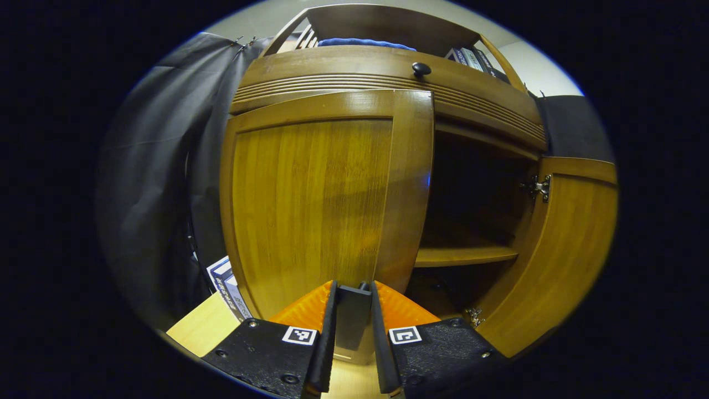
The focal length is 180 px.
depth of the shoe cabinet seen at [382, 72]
I'd say 171mm.
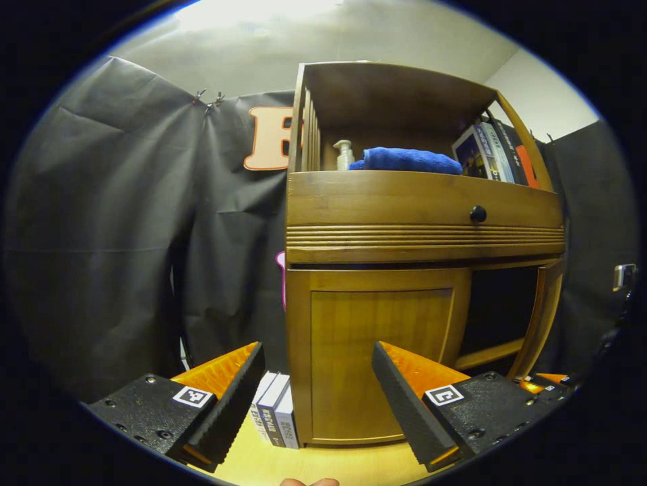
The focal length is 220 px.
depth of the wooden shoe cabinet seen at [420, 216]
I'd say 266mm.
